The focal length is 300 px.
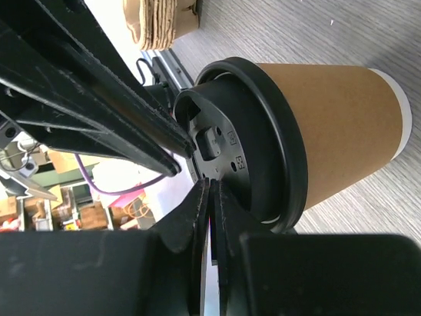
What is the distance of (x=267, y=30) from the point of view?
25.3cm

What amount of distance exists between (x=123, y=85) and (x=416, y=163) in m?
0.158

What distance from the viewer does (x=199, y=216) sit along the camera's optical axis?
9.8cm

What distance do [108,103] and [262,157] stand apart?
0.068 meters

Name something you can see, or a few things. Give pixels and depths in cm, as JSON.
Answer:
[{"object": "black lid", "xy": [274, 130], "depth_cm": 11.2}]

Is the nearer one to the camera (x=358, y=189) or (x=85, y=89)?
(x=85, y=89)

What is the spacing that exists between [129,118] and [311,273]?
0.395 feet

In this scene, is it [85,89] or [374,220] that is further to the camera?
[374,220]

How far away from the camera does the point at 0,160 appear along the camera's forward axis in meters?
0.793

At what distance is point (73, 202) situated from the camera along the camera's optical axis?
424.2 cm

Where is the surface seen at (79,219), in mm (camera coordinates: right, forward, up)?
(-1782, 4142, -835)

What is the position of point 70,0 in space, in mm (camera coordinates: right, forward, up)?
(-57, 120, 64)

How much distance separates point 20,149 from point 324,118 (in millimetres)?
939

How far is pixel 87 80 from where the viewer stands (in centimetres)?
12.9

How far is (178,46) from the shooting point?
1.508 feet

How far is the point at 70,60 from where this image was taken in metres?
0.123

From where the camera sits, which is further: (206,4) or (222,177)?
(206,4)

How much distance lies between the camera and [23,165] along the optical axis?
35.34 inches
